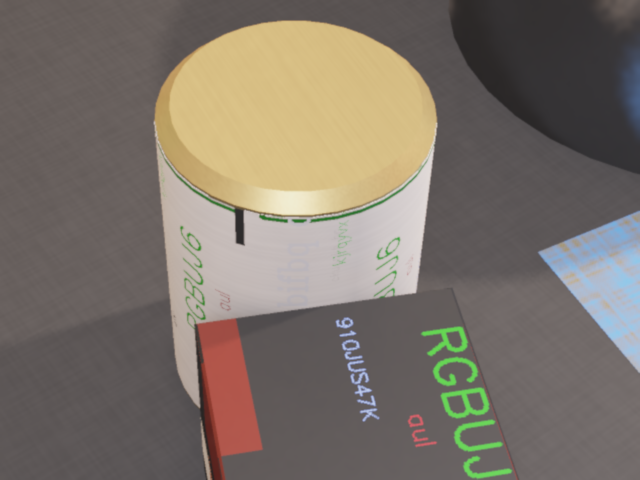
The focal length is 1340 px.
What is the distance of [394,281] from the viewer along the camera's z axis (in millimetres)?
366

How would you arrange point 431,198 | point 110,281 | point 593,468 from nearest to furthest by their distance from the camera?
point 593,468
point 110,281
point 431,198

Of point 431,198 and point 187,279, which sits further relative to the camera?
point 431,198

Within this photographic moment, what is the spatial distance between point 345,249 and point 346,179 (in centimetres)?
2.0

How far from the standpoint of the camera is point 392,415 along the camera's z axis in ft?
1.09

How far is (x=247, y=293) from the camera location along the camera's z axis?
35.3 centimetres

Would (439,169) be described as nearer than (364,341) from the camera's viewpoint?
No

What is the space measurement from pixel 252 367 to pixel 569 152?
20.3 cm

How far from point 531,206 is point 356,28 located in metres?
0.12

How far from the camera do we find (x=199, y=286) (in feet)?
1.19

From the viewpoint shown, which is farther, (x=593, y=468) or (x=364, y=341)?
(x=593, y=468)

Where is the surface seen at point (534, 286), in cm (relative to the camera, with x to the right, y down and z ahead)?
(7.3, 1.6, 45.4)

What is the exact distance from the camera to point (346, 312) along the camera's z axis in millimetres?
353

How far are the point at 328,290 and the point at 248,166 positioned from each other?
41 mm

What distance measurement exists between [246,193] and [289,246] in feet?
0.06

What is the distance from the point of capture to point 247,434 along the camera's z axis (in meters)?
0.33

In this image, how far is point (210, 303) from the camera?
14.37 inches

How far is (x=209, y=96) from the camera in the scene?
35.0 centimetres

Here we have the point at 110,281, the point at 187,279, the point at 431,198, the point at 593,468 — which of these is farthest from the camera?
the point at 431,198

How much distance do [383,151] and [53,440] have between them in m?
0.15

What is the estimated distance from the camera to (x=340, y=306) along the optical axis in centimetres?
35.4

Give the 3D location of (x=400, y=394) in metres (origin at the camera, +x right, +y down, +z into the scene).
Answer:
(0.020, 0.039, 0.335)

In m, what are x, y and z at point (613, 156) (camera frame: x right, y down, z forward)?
(0.107, -0.031, 0.490)
